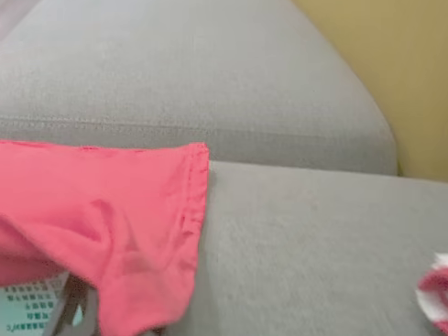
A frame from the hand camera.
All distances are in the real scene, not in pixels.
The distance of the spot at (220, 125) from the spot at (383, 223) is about 0.235 meters.
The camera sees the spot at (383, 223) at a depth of 0.336 meters.
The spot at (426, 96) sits 0.602 meters from the camera.
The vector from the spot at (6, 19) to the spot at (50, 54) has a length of 1.669 meters.
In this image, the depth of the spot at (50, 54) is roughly 0.591 meters.
